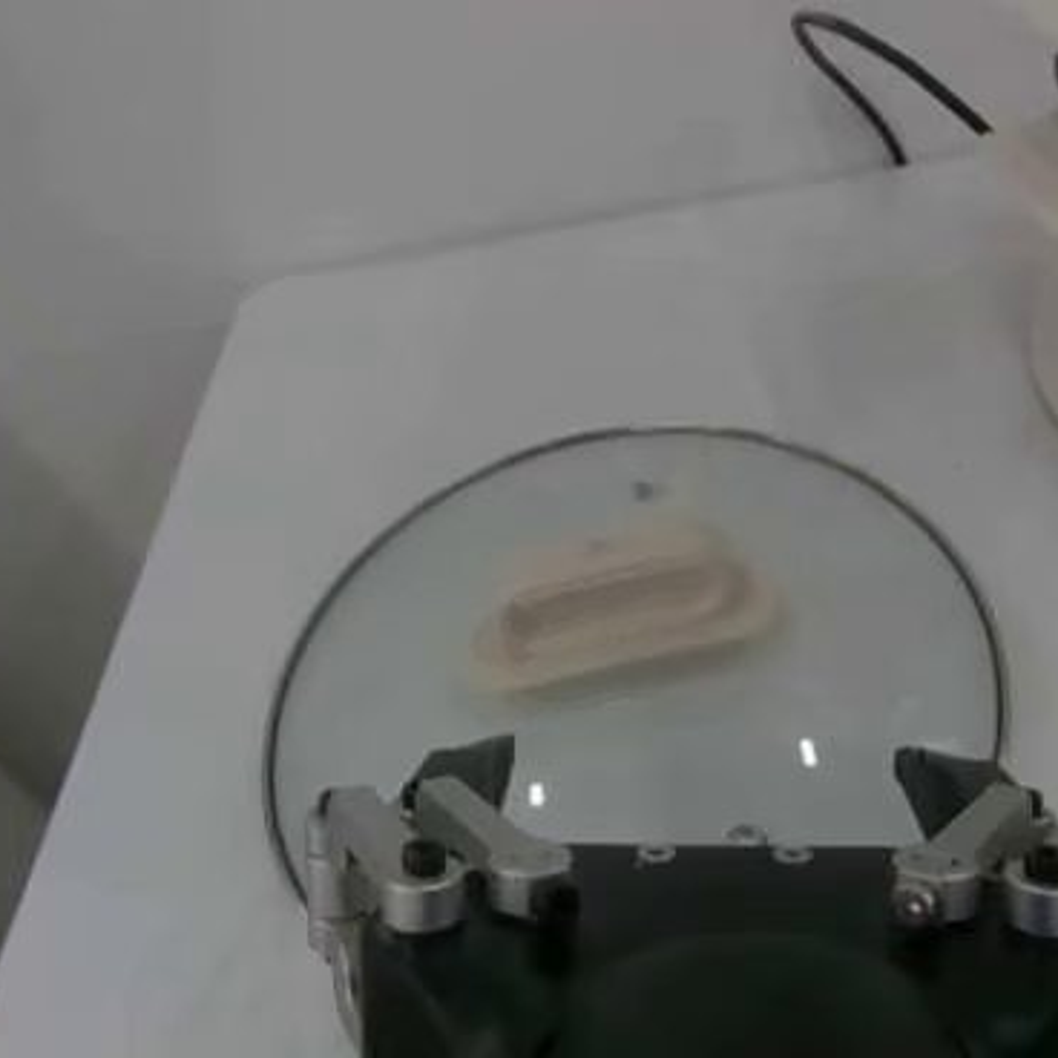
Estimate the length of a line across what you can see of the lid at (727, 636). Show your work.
True span ~ 27.9 cm
Edge pixels: (299, 639), (992, 635)
Span in the image = sqrt((992 - 299)**2 + (639 - 635)**2) = 693 px
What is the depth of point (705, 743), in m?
0.338
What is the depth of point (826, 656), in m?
0.359
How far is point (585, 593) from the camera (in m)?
0.337
